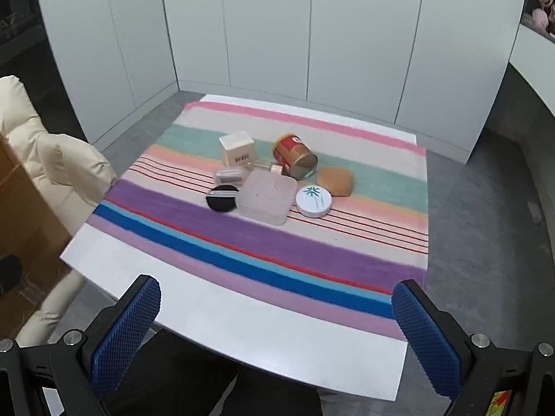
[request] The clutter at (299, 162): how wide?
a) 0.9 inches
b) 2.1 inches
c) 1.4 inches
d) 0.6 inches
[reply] b
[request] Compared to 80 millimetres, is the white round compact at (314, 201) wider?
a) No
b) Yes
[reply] a
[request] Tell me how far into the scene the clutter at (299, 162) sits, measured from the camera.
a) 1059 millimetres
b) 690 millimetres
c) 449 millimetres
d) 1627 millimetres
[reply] c
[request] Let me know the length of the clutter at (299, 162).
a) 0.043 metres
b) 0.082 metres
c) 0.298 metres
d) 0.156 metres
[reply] b
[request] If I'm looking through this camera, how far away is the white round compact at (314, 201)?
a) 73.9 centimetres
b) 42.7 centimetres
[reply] b
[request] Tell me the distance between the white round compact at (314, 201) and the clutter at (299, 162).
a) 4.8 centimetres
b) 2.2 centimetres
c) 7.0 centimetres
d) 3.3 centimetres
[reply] c
